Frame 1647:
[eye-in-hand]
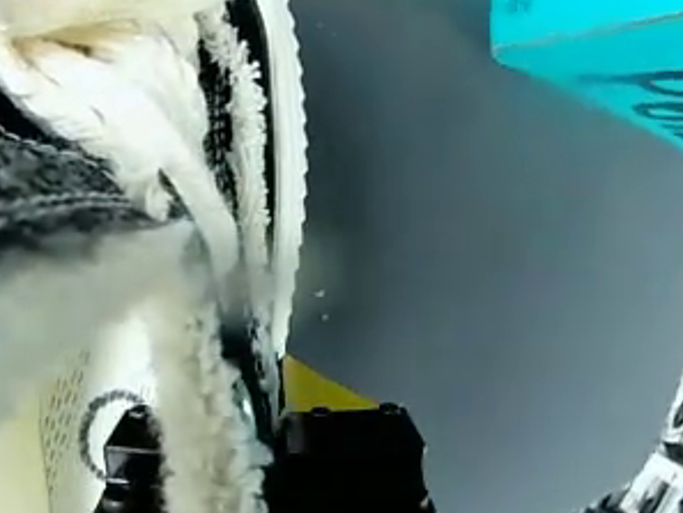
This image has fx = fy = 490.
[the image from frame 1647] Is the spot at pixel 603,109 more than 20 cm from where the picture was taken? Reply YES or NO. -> YES
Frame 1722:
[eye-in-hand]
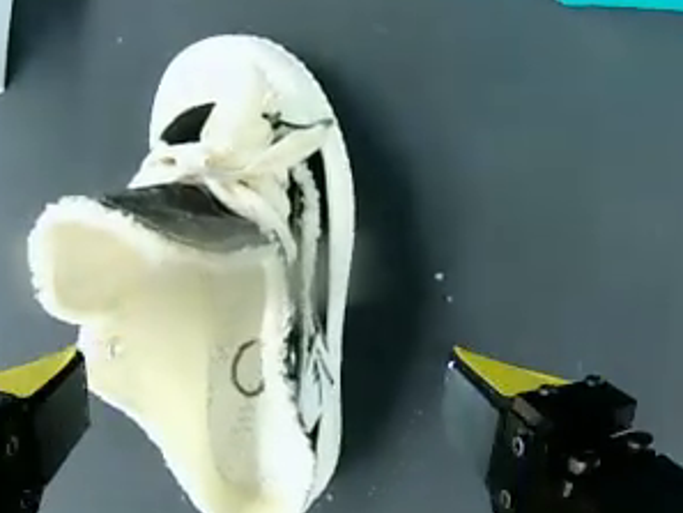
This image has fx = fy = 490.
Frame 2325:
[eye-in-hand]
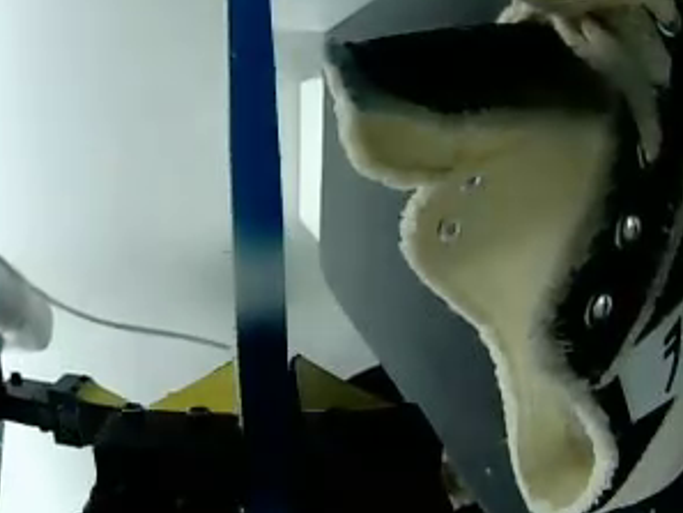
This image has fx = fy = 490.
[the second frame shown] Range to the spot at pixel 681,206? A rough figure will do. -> 23 cm
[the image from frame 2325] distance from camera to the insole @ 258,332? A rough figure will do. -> 8 cm
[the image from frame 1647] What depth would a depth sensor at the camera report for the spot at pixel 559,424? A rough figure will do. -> 37 cm
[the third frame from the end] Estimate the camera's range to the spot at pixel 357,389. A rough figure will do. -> 28 cm
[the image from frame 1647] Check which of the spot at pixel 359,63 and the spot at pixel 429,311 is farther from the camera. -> The spot at pixel 429,311
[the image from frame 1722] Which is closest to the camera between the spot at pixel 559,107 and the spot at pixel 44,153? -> The spot at pixel 559,107
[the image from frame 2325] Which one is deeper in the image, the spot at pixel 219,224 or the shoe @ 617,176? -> The spot at pixel 219,224
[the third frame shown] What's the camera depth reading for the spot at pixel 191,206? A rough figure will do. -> 153 cm
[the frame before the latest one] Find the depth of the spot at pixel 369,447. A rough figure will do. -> 26 cm
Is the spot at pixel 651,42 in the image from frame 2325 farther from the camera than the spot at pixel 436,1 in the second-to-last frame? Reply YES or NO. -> NO
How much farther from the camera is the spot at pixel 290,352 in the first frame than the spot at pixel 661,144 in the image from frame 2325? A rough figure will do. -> 16 cm
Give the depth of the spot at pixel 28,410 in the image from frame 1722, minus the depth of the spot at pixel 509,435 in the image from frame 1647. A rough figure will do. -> -27 cm
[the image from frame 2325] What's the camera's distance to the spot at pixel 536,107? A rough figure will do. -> 9 cm
